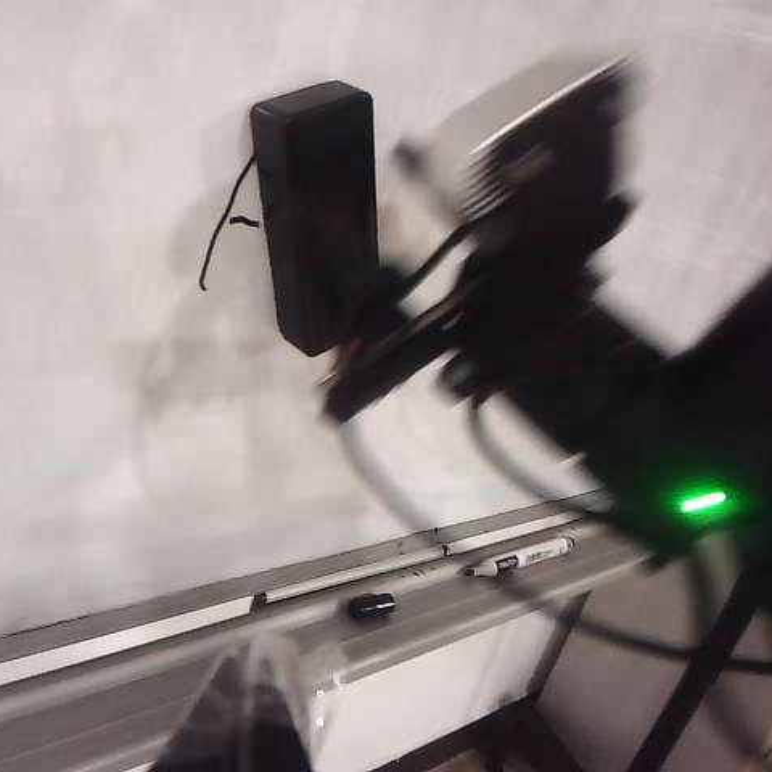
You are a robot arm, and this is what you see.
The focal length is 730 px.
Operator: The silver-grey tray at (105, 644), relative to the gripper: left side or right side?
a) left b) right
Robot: a
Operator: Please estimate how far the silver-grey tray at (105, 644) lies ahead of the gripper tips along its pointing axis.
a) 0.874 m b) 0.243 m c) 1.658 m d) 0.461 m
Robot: b
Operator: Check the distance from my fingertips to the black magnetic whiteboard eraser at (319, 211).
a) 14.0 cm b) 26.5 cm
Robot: b
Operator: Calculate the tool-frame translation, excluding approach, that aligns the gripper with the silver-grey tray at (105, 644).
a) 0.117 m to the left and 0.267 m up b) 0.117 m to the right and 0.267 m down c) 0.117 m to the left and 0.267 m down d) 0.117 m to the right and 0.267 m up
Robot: c
